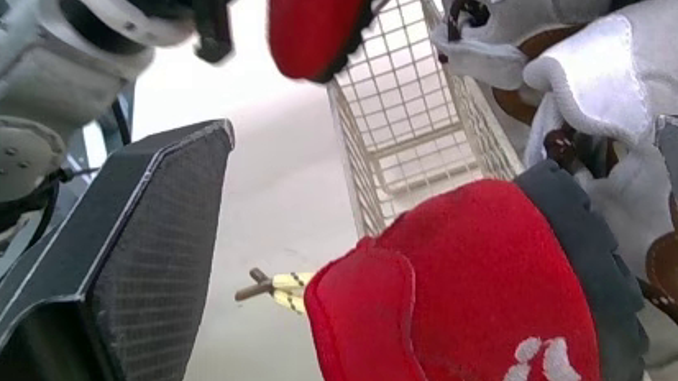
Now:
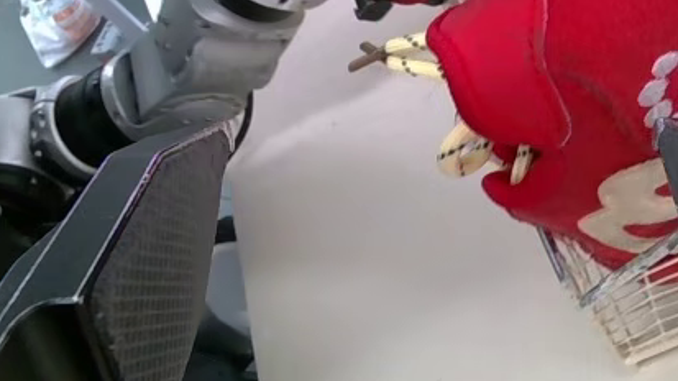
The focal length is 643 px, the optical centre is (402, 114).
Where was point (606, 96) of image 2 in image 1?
[472, 379]
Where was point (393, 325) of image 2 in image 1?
out of view
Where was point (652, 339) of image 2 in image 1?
out of view
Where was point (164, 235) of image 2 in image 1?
on the gripper
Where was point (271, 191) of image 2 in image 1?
hidden
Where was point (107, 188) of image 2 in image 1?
on the gripper
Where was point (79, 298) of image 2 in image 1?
on the gripper
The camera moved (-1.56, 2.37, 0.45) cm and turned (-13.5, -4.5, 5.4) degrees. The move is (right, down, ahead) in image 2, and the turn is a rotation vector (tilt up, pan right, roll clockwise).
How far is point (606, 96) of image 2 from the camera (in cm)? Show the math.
Same point in image 1: (472, 379)
Lens distortion: small
Without the rotation = (472, 379) rotated by (13.5, 4.5, -5.4) degrees = (534, 207)
Disparity in y = 207 − 96 = 111 px
Pixels from centre = 207 − 114 = 93 px
Depth = (focal length × move down − pixels from centre × move ahead) / disparity = (643 × 2.37 − 93 × 0.45) / 111 = (1523.91 − 41.85) / 111 = 1482.06 / 111 = 13.4 cm
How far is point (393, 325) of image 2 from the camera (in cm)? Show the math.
Same point in image 1: out of view, so can't triangulate
Depth by eye ≈ 31.7 cm
